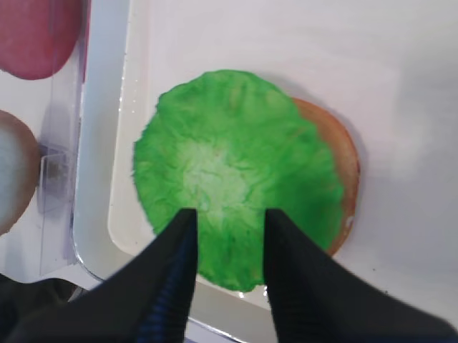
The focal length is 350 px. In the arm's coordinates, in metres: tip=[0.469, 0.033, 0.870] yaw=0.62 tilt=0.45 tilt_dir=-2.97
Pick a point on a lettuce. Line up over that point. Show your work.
Lettuce: pixel (236, 174)
Going straight down, the gripper lands at: (279, 188)
Error right in the picture ≈ -0.026 m
Error up in the picture ≈ 0.004 m
Picture right, in the arm's axes = (cos(yaw), sin(yaw)) = (cos(0.62), sin(0.62)) = (0.814, 0.581)
Picture up, in the arm's axes = (-sin(yaw), cos(yaw)) = (-0.581, 0.814)
Move = error right * picture right + error up * picture up = -0.026 * (0.814, 0.581) + 0.004 * (-0.581, 0.814) = (-0.023, -0.012) m
Target = tip + move = (0.469, 0.033) + (-0.023, -0.012) = (0.446, 0.021) m
Length of the move = sqrt((-0.023)^2 + (-0.012)^2) = 0.026 m
Already lined up (within 0.02 m)? 0.026 >= 0.02, so no
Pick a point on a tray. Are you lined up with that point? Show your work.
Tray: pixel (108, 214)
Going straight down, the gripper lands at: (279, 188)
Error right in the picture ≈ -0.134 m
Error up in the picture ≈ -0.040 m
Picture right, in the arm's axes = (cos(yaw), sin(yaw)) = (cos(0.62), sin(0.62)) = (0.814, 0.581)
Picture up, in the arm's axes = (-sin(yaw), cos(yaw)) = (-0.581, 0.814)
Move = error right * picture right + error up * picture up = -0.134 * (0.814, 0.581) + (-0.040) * (-0.581, 0.814) = (-0.086, -0.110) m
Target = tip + move = (0.469, 0.033) + (-0.086, -0.110) = (0.383, -0.077) m
Length of the move = sqrt((-0.086)^2 + (-0.110)^2) = 0.140 m
Lined up (within 0.02 m)? 0.140 >= 0.02, so no
